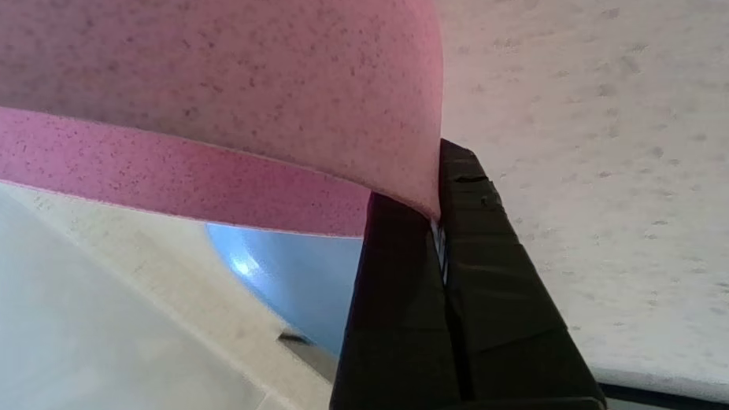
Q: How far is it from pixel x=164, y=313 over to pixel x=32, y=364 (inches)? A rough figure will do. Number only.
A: 5
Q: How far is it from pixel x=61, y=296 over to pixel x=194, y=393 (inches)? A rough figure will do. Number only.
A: 7
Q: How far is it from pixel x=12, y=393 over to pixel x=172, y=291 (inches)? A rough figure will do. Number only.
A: 7
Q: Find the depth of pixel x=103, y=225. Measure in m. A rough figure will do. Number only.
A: 0.52
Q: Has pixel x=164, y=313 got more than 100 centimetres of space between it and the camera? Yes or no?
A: No.
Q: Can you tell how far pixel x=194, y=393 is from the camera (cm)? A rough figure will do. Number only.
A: 58
